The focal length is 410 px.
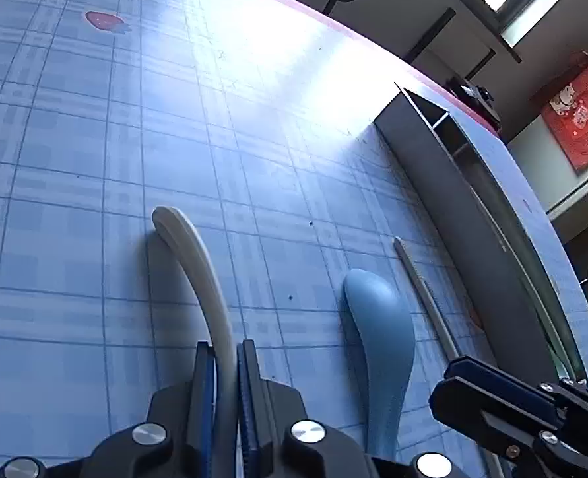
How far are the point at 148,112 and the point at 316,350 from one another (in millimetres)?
132

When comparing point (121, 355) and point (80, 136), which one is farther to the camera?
point (80, 136)

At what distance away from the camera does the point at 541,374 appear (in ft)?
0.723

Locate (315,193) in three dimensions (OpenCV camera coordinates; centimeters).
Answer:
(1.2, -2.4, 21.9)

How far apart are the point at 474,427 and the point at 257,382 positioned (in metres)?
0.089

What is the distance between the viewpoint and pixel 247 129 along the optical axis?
21.7 cm

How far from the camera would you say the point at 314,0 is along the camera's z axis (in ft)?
3.647

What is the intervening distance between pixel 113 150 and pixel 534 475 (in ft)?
0.660

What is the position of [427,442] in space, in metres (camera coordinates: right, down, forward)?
(0.067, 0.094, 0.170)

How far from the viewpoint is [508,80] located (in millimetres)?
1674

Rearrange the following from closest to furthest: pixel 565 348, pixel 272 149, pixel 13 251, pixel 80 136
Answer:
1. pixel 13 251
2. pixel 80 136
3. pixel 272 149
4. pixel 565 348

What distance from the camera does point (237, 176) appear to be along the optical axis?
0.189 m

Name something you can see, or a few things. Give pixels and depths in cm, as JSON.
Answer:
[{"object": "tablecloth", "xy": [10, 202], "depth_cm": 11.3}, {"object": "white spoon", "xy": [202, 281], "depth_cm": 12.2}]

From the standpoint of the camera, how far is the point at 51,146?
13.5 cm

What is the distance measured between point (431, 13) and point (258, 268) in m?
1.526

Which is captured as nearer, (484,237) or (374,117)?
(484,237)

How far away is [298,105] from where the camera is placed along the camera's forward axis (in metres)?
0.270

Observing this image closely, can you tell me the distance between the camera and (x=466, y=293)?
269 mm
